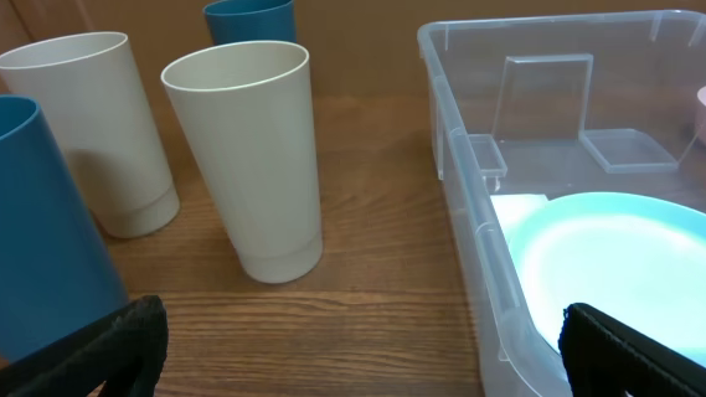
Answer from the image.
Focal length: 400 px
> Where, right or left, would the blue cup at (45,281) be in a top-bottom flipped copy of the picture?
left
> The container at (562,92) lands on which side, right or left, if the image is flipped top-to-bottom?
right
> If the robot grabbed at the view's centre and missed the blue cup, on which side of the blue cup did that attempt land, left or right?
right
